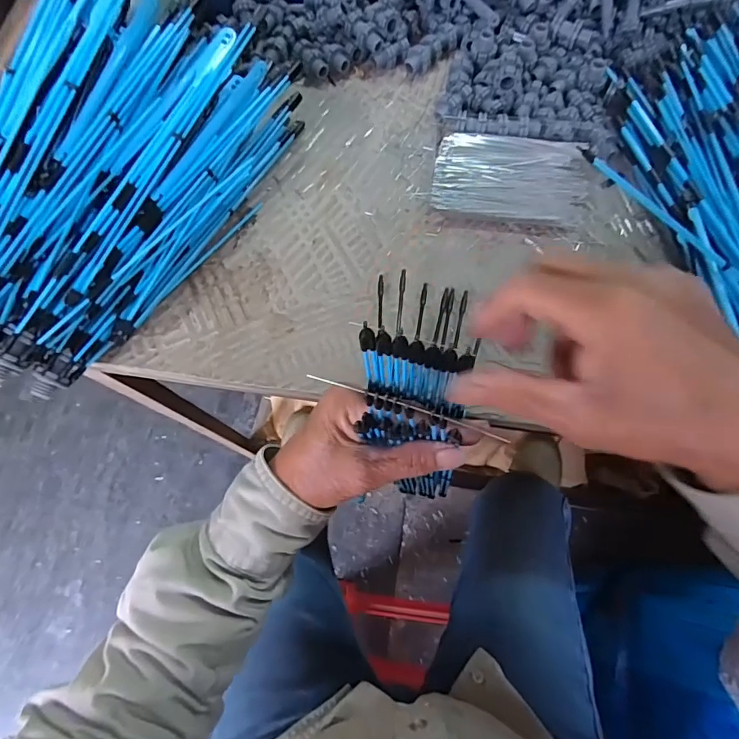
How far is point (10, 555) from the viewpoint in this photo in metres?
1.02

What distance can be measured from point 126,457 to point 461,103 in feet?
3.42

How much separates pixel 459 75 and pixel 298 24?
0.17 m

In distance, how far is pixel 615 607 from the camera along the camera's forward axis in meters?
0.81

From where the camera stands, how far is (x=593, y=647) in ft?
2.74

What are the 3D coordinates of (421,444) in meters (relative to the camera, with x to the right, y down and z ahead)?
(0.029, 0.042, 0.262)

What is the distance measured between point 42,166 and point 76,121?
0.125 feet

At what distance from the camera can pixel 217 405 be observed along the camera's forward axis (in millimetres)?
1118

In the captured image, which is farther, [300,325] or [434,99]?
[434,99]

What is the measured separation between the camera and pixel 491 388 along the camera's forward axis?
0.668 feet

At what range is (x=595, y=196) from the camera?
39.3 centimetres

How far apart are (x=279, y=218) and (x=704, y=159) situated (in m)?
0.34

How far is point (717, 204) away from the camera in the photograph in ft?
1.17

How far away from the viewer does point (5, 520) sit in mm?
1037

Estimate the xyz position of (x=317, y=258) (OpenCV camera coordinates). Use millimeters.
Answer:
(-44, -94, 396)

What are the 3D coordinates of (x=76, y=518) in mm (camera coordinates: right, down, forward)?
(-663, 337, 1057)

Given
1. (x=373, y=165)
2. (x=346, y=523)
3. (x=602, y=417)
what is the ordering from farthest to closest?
(x=346, y=523) > (x=373, y=165) > (x=602, y=417)

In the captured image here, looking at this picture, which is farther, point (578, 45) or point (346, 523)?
point (346, 523)

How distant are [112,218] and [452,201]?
0.27 meters

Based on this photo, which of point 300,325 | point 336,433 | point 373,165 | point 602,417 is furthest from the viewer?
point 373,165

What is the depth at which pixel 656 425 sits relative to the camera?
0.597 ft

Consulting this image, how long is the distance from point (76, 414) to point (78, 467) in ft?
0.44

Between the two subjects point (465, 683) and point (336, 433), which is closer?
point (336, 433)
